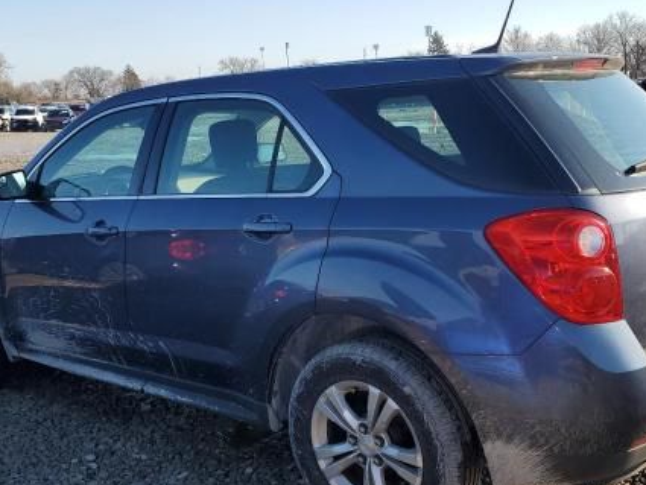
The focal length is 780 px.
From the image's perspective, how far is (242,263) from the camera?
3145 mm

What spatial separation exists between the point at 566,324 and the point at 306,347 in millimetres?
1077

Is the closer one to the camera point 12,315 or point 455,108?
point 455,108

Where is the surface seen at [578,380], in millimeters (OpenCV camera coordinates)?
(794, 430, 2403)

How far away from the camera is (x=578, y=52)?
3169 millimetres

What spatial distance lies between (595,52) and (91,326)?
2.66 metres

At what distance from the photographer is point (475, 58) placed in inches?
113

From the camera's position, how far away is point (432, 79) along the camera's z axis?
2.85 meters

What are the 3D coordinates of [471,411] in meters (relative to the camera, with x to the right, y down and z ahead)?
(0.50, 0.56, 2.58)

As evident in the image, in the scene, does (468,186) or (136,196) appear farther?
(136,196)

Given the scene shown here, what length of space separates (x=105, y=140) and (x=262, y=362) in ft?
5.16

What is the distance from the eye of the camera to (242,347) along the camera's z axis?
10.6ft

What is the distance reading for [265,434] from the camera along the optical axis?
3963mm

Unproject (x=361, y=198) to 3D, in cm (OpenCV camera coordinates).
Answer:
(14, -16, 285)

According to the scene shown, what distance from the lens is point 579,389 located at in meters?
2.41

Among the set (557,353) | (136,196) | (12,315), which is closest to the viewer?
(557,353)

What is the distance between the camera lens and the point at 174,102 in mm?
3696

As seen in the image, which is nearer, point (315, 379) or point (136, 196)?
point (315, 379)

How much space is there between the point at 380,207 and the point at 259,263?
1.93 feet

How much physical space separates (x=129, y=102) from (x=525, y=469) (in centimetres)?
256

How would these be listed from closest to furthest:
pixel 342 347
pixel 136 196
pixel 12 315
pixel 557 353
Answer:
1. pixel 557 353
2. pixel 342 347
3. pixel 136 196
4. pixel 12 315

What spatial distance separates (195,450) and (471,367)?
1780mm

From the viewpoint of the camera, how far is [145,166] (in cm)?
371
